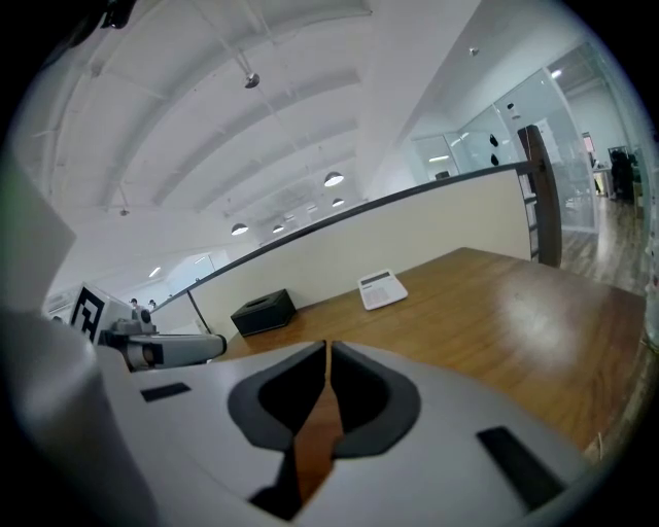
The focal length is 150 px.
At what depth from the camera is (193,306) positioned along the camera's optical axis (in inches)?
26.21

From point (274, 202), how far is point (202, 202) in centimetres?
226.4

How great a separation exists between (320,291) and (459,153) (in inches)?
178.66

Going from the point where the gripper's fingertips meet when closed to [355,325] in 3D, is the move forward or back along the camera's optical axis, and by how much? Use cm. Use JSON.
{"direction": "forward", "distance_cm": 26.0}

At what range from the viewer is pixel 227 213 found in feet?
14.969

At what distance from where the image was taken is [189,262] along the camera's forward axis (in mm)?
4581

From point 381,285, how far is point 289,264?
338 mm

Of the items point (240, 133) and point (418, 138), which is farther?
point (418, 138)

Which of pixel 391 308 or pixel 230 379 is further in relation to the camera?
pixel 391 308

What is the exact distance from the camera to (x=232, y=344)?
49.7cm

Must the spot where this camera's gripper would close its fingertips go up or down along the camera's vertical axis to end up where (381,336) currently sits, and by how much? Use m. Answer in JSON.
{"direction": "down", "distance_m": 0.097}

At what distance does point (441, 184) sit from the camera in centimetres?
48.0

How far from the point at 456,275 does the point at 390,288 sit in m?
0.197

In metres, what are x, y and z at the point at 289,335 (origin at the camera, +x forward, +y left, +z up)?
(0.438, 0.125, -0.216)

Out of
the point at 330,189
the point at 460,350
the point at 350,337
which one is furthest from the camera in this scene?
the point at 330,189

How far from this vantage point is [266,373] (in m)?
0.061

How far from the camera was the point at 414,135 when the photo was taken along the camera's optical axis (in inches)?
101.23

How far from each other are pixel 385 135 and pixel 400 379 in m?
3.746

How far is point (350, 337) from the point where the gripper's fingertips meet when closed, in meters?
0.259

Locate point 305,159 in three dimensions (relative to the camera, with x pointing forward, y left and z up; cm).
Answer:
(365.2, 68.8, 279.4)

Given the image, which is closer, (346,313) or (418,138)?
(346,313)

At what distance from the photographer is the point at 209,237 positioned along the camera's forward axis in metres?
4.337

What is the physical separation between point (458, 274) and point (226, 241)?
614.3cm

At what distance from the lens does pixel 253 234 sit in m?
5.259

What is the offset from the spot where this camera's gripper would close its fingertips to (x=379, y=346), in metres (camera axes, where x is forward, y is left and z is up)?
(0.166, -0.100, -0.106)

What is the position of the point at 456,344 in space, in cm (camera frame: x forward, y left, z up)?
(19.4, -20.3, -13.0)

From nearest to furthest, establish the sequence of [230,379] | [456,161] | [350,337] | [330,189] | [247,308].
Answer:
[230,379] < [350,337] < [247,308] < [456,161] < [330,189]
